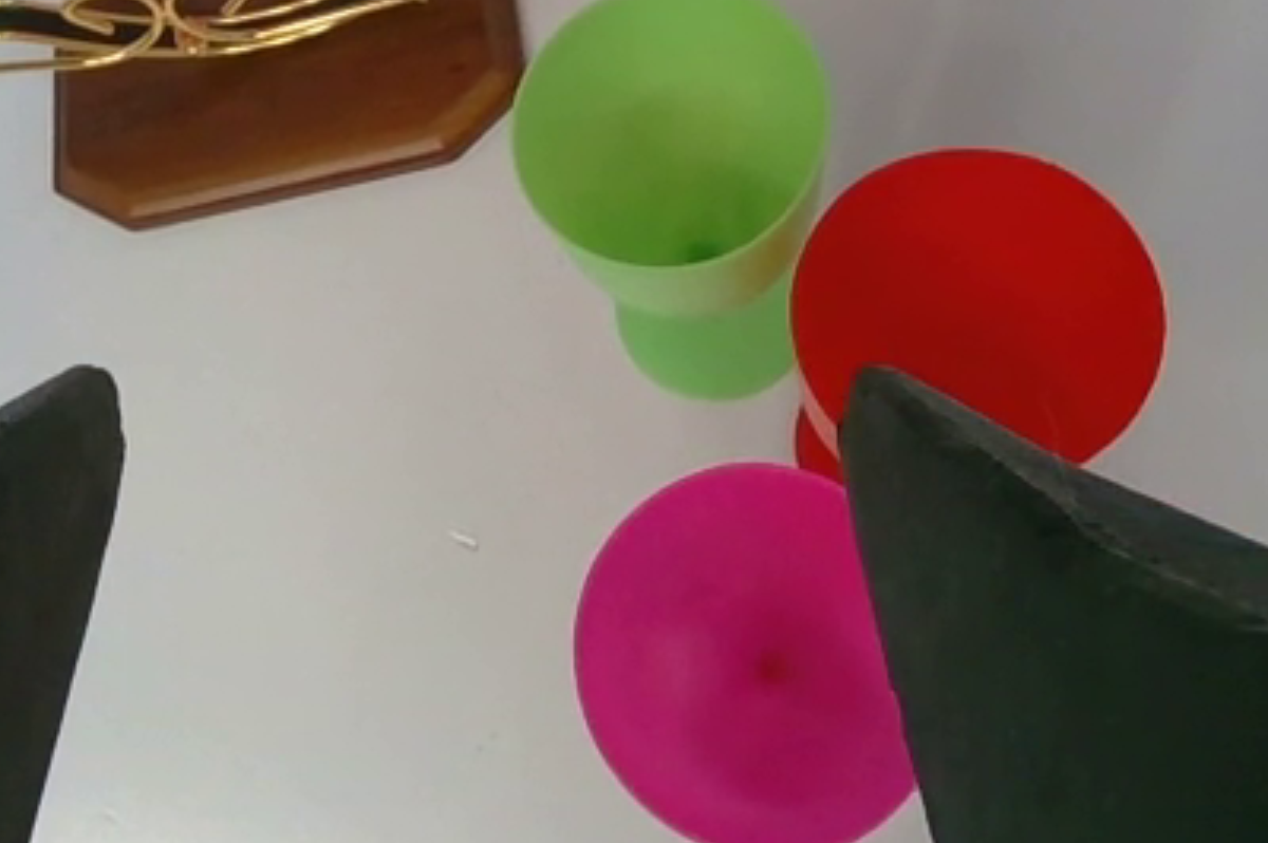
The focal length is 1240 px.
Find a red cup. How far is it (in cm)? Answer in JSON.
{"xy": [971, 270], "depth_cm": 31.4}
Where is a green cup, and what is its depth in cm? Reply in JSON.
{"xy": [667, 128], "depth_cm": 37.9}
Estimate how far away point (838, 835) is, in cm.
25.9
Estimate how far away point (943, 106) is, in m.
0.482
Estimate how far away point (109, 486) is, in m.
0.146
